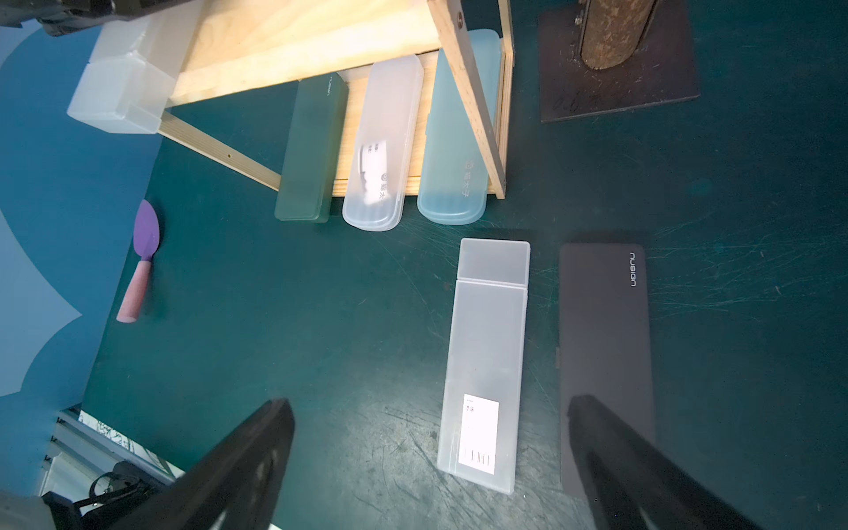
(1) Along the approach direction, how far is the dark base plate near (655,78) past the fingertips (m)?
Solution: I'd say 0.287 metres.
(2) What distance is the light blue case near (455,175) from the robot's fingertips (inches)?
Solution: Around 10.4 inches, I'd say.
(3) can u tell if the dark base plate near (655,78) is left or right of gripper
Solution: That's right.
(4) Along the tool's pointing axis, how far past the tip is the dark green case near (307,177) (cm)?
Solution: 32.8 centimetres forward.
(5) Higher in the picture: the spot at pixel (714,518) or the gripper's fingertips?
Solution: The gripper's fingertips are higher in the picture.
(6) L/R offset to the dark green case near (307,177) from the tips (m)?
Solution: Roughly 0.155 metres left for the dark green case near (307,177).
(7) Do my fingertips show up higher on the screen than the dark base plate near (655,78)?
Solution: No.
